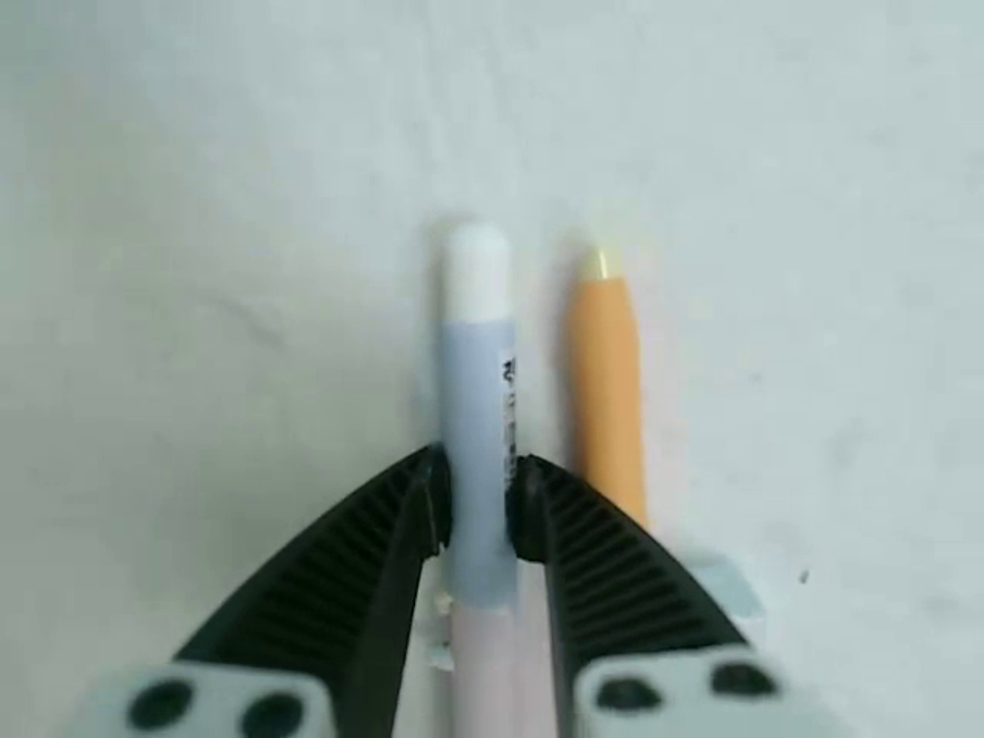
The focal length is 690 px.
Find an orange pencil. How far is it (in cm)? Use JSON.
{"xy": [609, 400], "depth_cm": 12.8}
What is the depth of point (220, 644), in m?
0.08
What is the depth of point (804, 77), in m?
0.12
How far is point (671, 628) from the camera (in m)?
0.09
